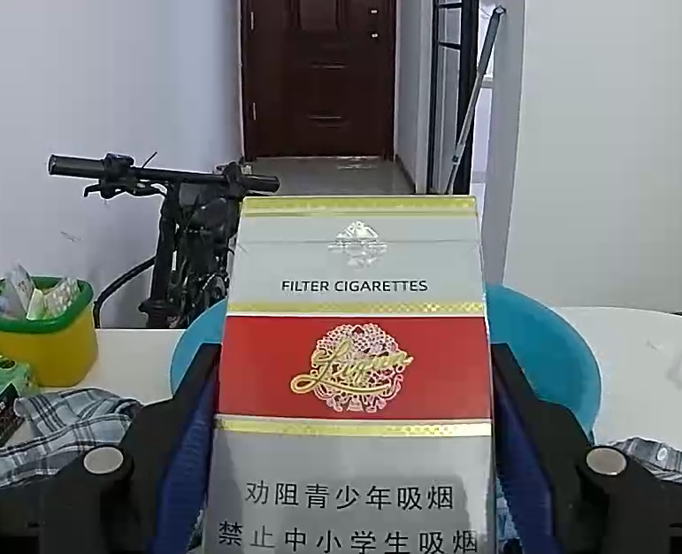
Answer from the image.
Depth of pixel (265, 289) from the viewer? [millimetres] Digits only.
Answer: 115
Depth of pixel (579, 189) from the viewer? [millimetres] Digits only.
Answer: 1688
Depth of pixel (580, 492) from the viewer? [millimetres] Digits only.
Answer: 75
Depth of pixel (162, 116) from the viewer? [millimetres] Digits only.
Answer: 2046
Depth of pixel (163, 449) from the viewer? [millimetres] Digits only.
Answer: 85
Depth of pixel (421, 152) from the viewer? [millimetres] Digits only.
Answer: 3478
